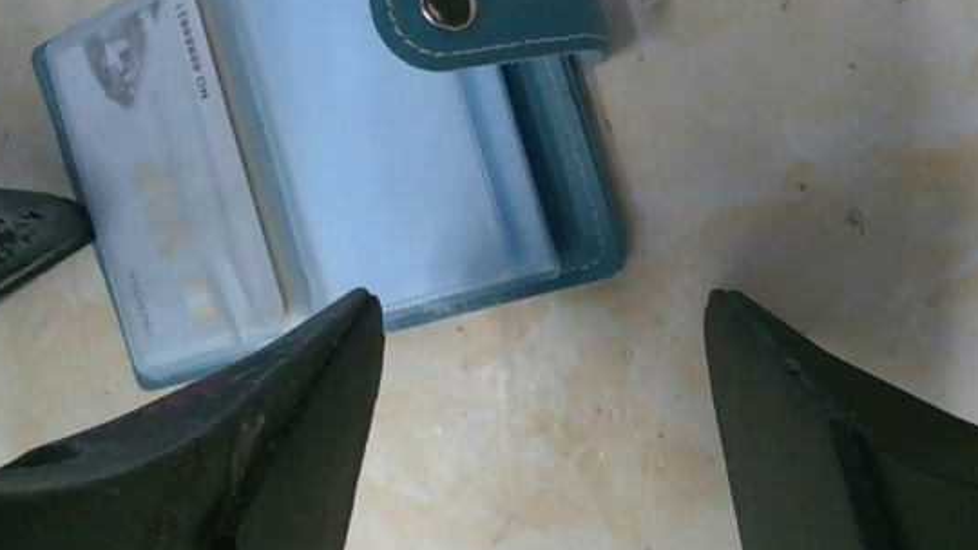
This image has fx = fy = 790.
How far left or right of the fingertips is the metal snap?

left by 1.6 cm

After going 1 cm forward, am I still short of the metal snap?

yes

